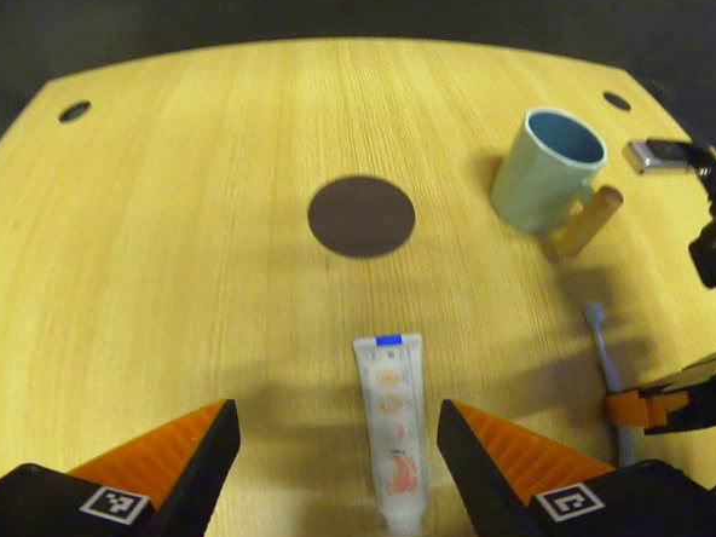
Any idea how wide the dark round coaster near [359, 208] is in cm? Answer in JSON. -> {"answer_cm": 9.5}
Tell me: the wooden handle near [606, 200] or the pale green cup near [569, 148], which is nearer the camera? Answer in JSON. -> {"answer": "wooden handle"}
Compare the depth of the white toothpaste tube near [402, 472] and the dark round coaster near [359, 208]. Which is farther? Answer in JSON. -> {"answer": "dark round coaster"}
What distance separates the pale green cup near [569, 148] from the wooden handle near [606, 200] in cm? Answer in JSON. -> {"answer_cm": 9.0}
